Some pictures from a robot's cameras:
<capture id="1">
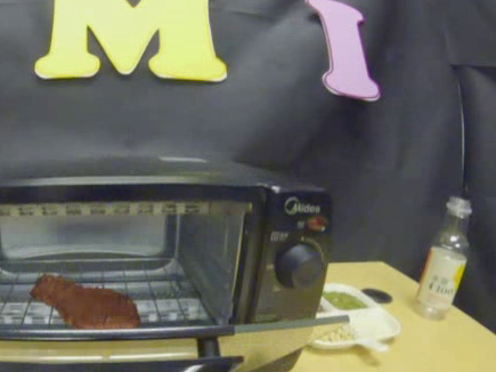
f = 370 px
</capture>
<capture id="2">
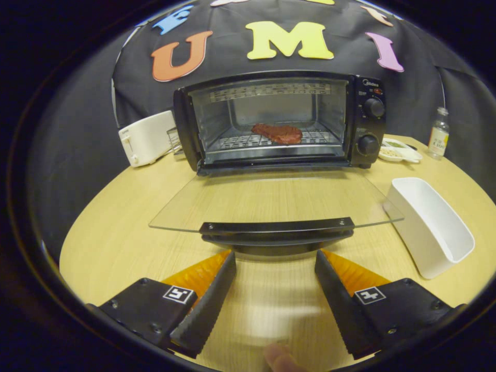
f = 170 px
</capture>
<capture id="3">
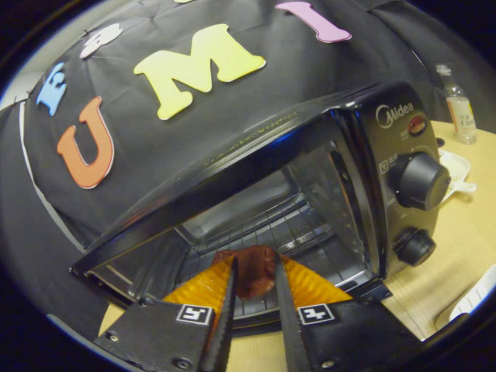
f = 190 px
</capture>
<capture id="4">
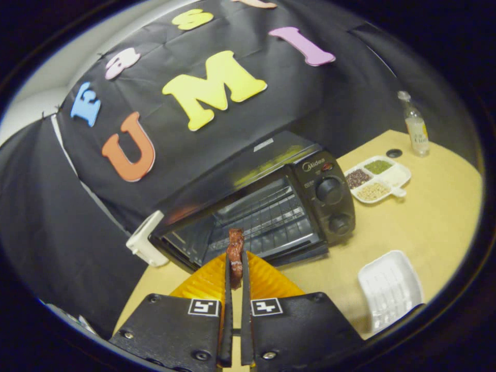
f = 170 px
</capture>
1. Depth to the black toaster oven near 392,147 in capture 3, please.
About 6.2 cm.
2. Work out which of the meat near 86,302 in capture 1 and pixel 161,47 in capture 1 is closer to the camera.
Looks like the meat near 86,302 in capture 1.
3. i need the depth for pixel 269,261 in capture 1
Looks like 25.1 cm.
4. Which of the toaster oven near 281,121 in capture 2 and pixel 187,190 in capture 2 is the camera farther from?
Looks like the toaster oven near 281,121 in capture 2.
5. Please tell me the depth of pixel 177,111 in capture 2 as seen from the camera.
Pixel 177,111 in capture 2 sits about 23.2 cm away.
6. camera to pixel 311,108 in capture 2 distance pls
About 37.3 cm from the camera.
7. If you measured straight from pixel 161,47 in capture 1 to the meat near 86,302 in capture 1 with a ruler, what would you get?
About 56.4 cm.
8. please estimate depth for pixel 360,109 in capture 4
That's 50.0 cm.
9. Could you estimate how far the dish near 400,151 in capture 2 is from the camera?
Maybe 27.2 cm.
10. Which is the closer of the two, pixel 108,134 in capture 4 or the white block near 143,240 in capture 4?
Pretty sure it's the white block near 143,240 in capture 4.
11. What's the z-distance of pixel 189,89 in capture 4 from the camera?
The camera is 52.5 cm from pixel 189,89 in capture 4.
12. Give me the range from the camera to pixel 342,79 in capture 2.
Maybe 16.4 cm.
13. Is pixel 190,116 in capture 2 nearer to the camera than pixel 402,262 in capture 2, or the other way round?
The nearer one is pixel 402,262 in capture 2.
